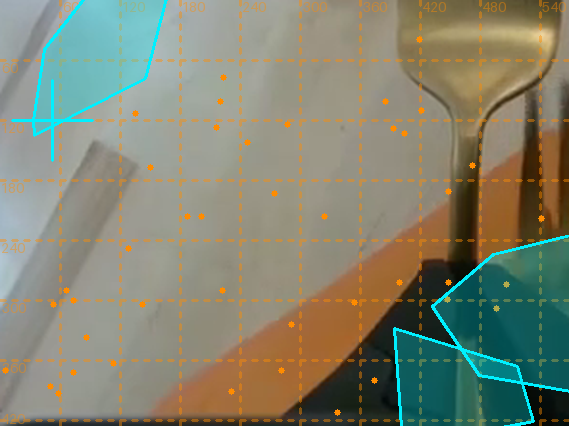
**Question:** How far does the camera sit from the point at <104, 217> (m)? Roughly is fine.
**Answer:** It's about 0.23 m away.

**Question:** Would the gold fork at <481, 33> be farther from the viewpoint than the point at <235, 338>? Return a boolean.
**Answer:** False

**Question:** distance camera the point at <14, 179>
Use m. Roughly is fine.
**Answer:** The depth is 0.25 m.

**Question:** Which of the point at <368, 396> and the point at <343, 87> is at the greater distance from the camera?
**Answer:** The point at <343, 87> is deeper.

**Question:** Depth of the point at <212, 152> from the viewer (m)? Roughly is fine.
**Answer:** 0.22 m from the camera.

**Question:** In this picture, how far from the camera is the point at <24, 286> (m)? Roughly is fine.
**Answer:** 0.24 m.

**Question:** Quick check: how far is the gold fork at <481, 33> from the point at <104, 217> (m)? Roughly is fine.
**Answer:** About 0.17 m apart.

